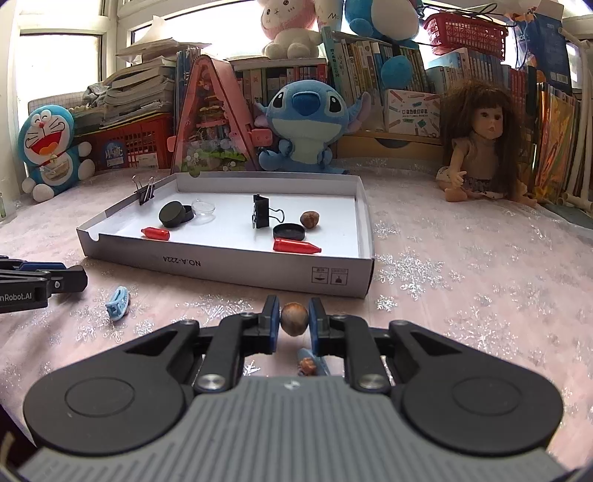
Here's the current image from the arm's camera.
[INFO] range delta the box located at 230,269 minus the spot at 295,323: 3.3 in
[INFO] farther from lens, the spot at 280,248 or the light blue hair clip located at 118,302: the spot at 280,248
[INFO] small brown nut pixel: 294,318
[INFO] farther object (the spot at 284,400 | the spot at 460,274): the spot at 460,274
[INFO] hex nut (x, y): no hex nut in view
